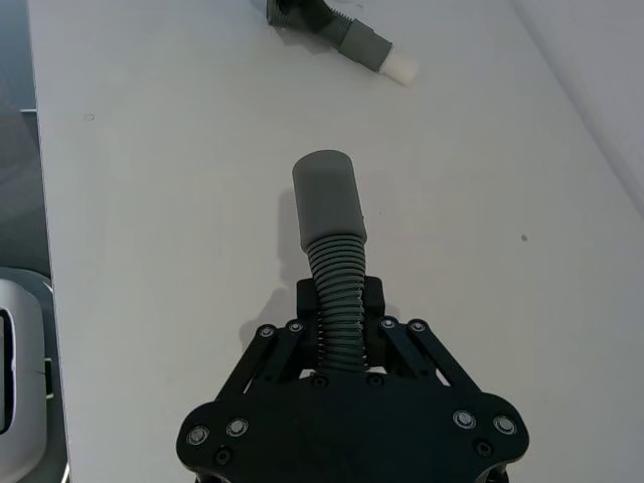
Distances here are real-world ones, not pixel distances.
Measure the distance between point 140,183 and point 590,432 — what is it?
34.8cm

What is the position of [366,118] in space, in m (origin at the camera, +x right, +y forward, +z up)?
(0.036, 0.333, 0.104)

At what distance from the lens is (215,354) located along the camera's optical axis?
8.78 inches

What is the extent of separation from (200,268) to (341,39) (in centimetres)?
24.7

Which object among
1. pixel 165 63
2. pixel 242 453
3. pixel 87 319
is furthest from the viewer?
pixel 165 63

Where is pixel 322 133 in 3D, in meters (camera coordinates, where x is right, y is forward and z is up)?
(-0.001, 0.313, 0.085)

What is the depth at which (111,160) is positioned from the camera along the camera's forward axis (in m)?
0.26

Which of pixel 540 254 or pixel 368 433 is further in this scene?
pixel 540 254

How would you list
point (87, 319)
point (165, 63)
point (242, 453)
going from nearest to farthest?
point (242, 453) → point (87, 319) → point (165, 63)

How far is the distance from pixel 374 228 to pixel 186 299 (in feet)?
0.46

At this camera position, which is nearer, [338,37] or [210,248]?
[210,248]

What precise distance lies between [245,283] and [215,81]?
166 mm

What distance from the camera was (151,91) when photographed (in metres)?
0.29

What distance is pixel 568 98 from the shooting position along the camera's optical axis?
0.41m

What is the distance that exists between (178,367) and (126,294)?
5.3cm

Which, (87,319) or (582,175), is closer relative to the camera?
(87,319)

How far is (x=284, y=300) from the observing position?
24.8 centimetres

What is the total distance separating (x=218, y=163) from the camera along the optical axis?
0.28 metres

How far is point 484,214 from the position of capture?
31.7cm

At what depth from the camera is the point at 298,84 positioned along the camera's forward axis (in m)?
0.33

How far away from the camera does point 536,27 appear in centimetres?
46.0

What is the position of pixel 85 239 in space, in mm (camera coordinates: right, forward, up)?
(-141, 232, 1)

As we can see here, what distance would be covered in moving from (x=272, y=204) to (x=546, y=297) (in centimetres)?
21.9
